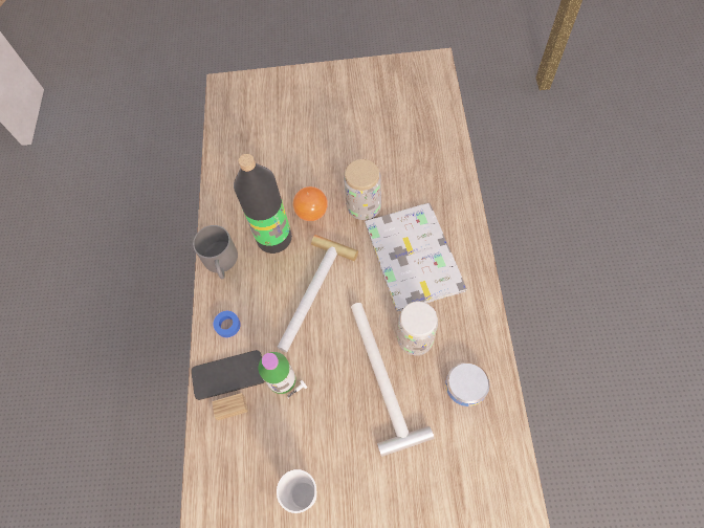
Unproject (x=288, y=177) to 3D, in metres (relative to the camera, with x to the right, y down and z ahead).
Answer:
(-0.163, -0.221, 1.433)

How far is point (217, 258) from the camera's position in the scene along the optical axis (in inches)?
49.60

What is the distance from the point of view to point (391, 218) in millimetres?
1350

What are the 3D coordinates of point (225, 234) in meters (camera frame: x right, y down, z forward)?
(-0.297, -0.070, 1.307)

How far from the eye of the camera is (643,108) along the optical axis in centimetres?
243.4

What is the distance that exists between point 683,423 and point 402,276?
122.1cm

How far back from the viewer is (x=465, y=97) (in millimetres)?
2512

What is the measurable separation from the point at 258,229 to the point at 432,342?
44.8 cm

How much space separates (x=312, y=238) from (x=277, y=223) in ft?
0.383

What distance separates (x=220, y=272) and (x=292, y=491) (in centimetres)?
49.0

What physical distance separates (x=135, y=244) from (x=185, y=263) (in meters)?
0.243

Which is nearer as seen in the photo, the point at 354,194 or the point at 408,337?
the point at 408,337

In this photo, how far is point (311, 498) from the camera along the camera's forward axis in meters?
1.092

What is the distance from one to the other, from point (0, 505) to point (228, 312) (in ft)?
4.254

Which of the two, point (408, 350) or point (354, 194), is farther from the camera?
point (354, 194)

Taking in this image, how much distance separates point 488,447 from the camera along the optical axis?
112.3 centimetres

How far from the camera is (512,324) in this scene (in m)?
2.043

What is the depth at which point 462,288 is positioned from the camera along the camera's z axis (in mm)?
1261

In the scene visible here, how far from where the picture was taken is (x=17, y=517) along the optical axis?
1.828 m

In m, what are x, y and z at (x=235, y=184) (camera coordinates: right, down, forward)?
(-0.239, -0.162, 1.137)
